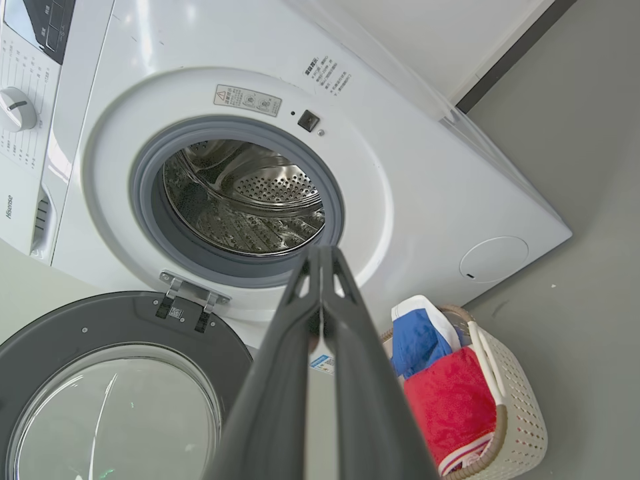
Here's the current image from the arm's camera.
**Question:** How far off is pixel (163, 367) from whoever took this picture in inches? A rough figure will do. Answer in JSON.
**Answer:** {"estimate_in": 22}

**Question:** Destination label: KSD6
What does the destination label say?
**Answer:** The destination label says KSD6.

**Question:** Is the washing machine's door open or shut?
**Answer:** The washing machine's door is open.

**Question:** What's the depth to the spot at (59, 333) in inches? A rough figure will do. Answer in JSON.
**Answer:** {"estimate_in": 20}

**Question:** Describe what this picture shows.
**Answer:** A gripper points toward a white front-loading washing machine, with a cream basket of red, blue and white fabric items on the floor beside it.

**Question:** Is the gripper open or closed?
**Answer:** The gripper is closed, with its fingertips together.

